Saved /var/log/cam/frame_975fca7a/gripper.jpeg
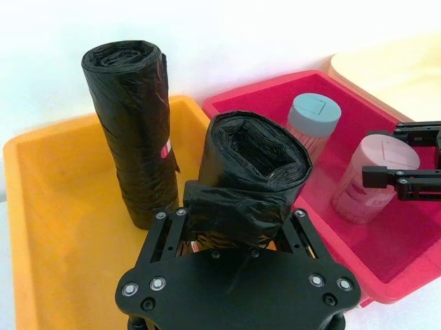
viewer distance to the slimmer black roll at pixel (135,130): 18.2 centimetres.
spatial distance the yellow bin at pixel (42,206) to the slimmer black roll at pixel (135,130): 13.6 centimetres.
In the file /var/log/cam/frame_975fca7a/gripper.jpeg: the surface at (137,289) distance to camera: 10.3 centimetres.
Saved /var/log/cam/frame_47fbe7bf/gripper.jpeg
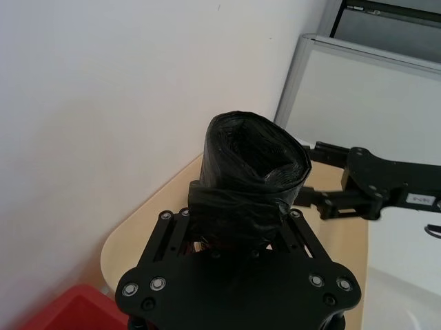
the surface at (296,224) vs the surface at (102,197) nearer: The surface at (296,224).
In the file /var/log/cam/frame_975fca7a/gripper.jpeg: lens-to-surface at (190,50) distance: 26.9 centimetres.
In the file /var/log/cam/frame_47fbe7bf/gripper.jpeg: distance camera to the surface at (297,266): 10.9 centimetres.
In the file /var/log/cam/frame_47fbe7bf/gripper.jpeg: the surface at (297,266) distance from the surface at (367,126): 74.1 centimetres.
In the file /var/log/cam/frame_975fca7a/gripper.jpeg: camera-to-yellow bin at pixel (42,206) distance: 24.4 centimetres.
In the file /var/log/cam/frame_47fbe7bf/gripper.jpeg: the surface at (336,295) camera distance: 9.7 centimetres.
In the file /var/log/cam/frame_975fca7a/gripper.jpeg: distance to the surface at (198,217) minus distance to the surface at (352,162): -12.7 centimetres.
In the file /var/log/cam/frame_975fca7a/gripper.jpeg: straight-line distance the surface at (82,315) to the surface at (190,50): 25.2 centimetres.
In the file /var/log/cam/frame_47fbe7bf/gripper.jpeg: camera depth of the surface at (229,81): 41.6 centimetres.
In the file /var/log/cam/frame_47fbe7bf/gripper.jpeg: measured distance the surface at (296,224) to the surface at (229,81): 31.7 centimetres.
